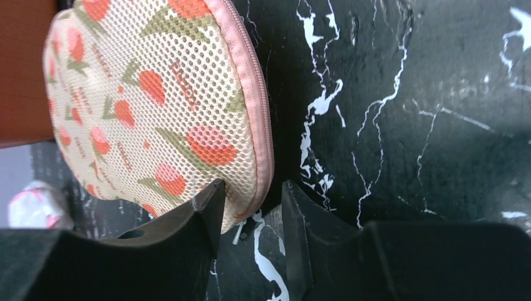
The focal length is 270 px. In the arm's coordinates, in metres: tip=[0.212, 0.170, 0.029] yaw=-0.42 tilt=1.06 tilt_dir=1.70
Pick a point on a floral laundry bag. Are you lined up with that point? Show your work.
Floral laundry bag: pixel (155, 87)
Going straight down, the gripper lands at: (251, 185)
Error right in the image ~ -0.037 m
Error up in the image ~ 0.054 m
Image right, in the arm's axes = (cos(yaw), sin(yaw)) = (cos(-0.42), sin(-0.42)) = (0.913, -0.408)
Image up, in the arm's axes = (-sin(yaw), cos(yaw)) = (0.408, 0.913)
Move = error right * image right + error up * image up = -0.037 * (0.913, -0.408) + 0.054 * (0.408, 0.913) = (-0.012, 0.064) m
New position = tip + move = (0.212, 0.170) + (-0.012, 0.064) = (0.200, 0.234) m
Length of the move = sqrt((-0.012)**2 + 0.064**2) = 0.065 m
Lined up (within 0.02 m)? 0.065 >= 0.02, so no
